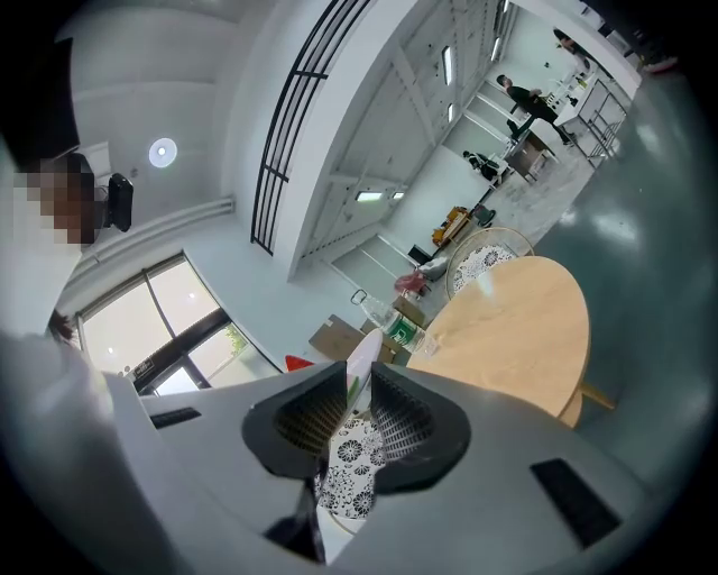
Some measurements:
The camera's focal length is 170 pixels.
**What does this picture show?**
It shows a wide-angle view from a gripper beside a round wooden table in a large indoor workspace with people in the background.

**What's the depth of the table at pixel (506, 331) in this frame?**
0.28 meters.

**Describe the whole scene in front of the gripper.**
A fisheye view shows a dark two-jawed gripper holding a pale, elongated object near a round light-wood table in a bright, white-walled room. A clear bottle with a green label and some cardboard boxes are beyond the jaws, and a chair with a black and white patterned seat stands by the table. Farther back, people are near desks and a white table, and large windows let in daylight on the left.

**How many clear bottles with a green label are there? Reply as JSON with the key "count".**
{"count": 1}

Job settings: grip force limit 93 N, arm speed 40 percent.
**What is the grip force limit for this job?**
The grip force limit is 93 N.

